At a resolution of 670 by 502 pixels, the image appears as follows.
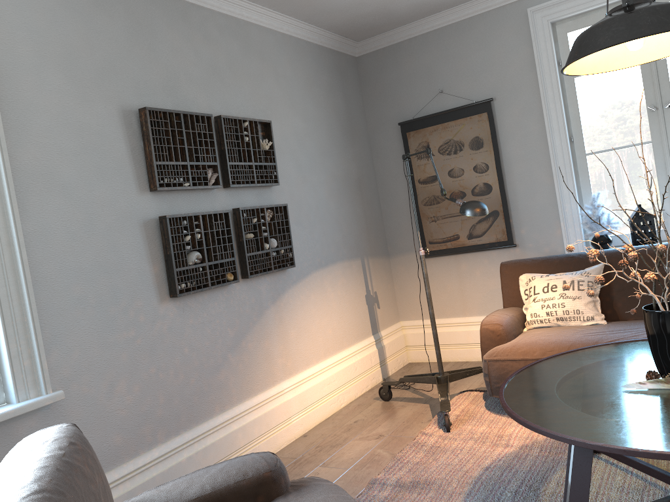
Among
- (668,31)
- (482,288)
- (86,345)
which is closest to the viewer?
(668,31)

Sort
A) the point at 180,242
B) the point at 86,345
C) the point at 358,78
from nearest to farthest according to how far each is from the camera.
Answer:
the point at 86,345 → the point at 180,242 → the point at 358,78

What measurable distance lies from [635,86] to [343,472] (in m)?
3.15

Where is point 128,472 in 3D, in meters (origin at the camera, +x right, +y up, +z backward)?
(-0.92, -1.00, -2.58)

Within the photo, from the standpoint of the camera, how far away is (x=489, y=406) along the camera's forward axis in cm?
344

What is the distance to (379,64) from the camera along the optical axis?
4.85 m

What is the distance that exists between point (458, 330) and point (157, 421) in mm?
2688

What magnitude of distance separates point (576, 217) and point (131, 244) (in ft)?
9.99

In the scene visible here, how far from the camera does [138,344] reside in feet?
8.97

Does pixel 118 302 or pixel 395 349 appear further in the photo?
pixel 395 349

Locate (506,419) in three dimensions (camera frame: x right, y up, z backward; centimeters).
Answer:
(96, -97, -325)

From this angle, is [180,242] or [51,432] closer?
[51,432]

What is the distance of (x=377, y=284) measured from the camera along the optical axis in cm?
476

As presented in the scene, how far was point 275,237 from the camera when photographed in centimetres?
363

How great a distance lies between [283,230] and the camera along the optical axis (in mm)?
3697

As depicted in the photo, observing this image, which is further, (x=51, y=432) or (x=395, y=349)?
(x=395, y=349)

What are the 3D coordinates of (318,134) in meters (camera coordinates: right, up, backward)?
(-0.12, 0.83, -4.29)

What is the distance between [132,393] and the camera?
2.67 metres

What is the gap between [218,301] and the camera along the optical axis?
3215 mm

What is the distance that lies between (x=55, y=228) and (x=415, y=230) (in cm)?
302

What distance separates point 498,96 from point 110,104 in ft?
9.30

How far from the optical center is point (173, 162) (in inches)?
117

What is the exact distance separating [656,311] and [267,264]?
7.05 ft
